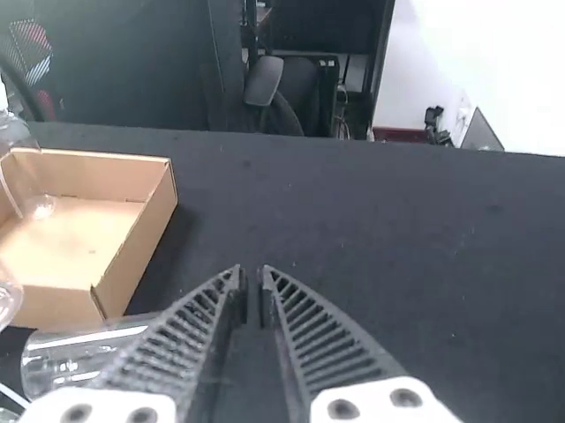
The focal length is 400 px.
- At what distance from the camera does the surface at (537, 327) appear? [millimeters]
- 274 millimeters
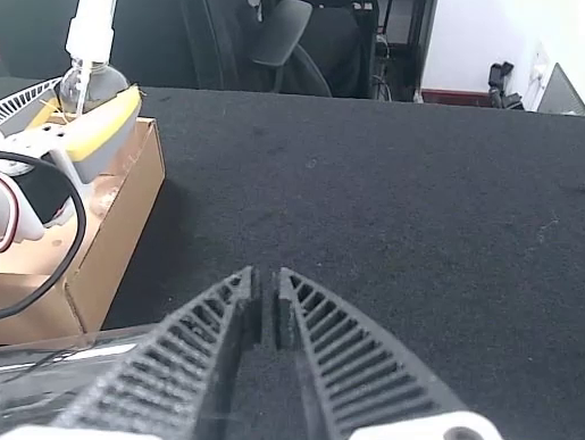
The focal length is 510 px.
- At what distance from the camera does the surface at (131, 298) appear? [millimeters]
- 295 millimeters
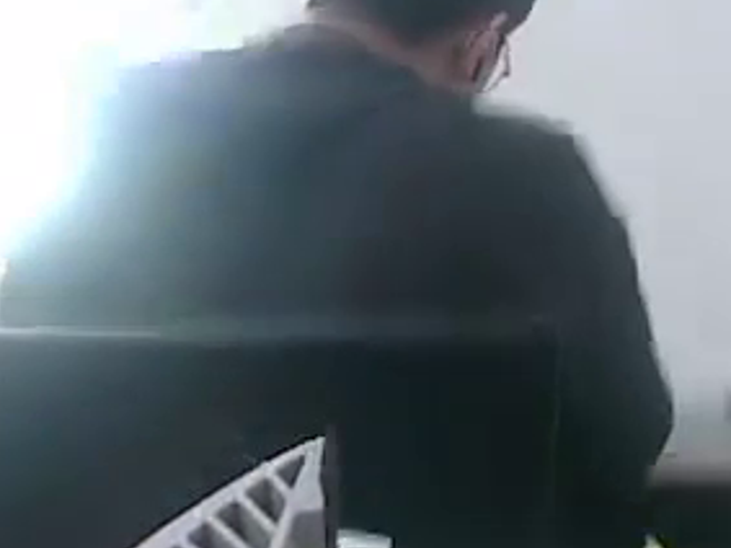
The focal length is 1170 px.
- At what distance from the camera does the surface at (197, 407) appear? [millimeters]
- 554 millimeters
